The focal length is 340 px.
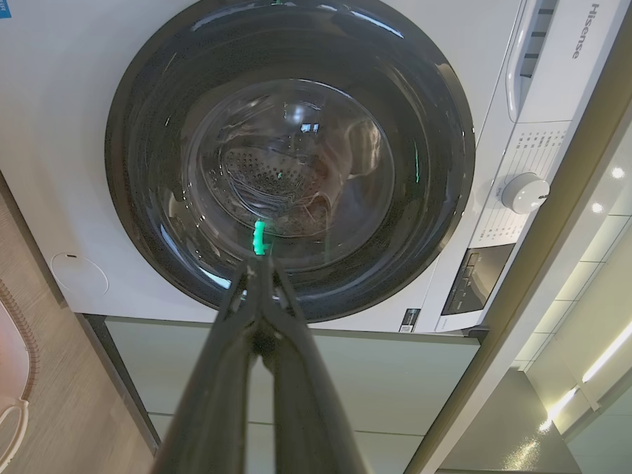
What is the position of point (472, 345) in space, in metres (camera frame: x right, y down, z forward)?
(0.294, 0.205, 0.700)

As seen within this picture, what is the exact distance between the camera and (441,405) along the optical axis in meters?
0.835

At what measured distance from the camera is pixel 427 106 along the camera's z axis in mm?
390

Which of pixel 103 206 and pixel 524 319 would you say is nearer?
pixel 103 206

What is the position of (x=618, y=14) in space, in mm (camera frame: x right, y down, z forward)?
(312, -230, 367)

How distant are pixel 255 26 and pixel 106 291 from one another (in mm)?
541

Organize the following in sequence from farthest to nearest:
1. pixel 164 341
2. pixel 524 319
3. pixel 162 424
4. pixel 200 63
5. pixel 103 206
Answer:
pixel 162 424 > pixel 164 341 > pixel 524 319 > pixel 103 206 > pixel 200 63

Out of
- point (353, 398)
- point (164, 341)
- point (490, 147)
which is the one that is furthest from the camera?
point (353, 398)

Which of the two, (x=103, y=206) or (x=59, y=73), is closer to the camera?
(x=59, y=73)

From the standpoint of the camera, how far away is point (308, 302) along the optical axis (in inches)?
22.72

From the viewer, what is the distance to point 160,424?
0.982m

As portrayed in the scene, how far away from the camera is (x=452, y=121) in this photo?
15.63 inches

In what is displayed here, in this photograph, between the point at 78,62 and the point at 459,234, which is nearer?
the point at 78,62

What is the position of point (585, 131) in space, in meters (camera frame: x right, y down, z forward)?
(0.333, -0.132, 0.457)

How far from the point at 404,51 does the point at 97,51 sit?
35.0cm

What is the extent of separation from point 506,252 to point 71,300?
30.98 inches

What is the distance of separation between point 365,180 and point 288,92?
0.518 ft

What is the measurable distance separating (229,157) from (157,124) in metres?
0.106

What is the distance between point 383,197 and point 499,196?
0.151m

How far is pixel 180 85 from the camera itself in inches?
14.88

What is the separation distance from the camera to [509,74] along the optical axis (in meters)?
0.396

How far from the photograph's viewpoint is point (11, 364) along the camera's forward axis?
391 mm

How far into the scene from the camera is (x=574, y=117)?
434mm
